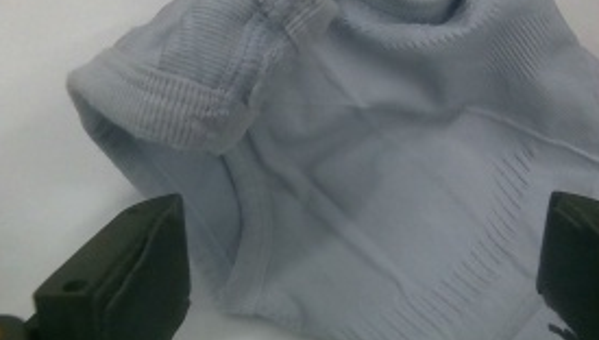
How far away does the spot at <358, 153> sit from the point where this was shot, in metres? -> 0.212 m
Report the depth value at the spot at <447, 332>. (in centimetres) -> 18.5 cm
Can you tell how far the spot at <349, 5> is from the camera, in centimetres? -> 19.3 cm
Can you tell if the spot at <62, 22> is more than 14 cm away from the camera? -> yes
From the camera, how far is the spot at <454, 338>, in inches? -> 7.3 in
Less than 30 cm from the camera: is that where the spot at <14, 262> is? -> yes
